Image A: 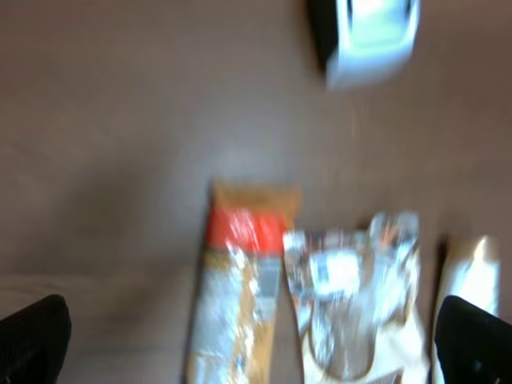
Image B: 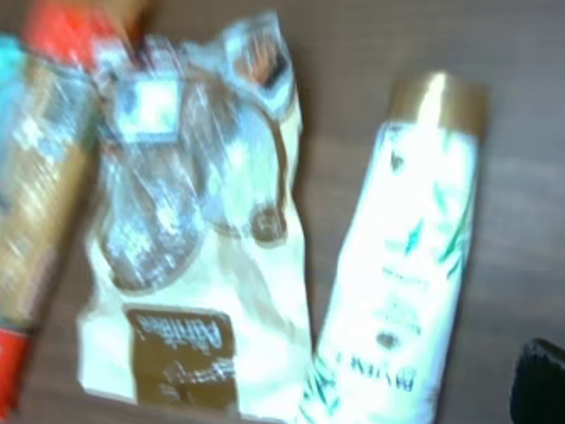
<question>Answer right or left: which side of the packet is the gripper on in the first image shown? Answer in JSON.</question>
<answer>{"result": "left"}</answer>
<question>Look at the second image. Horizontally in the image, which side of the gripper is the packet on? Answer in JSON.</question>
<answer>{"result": "left"}</answer>
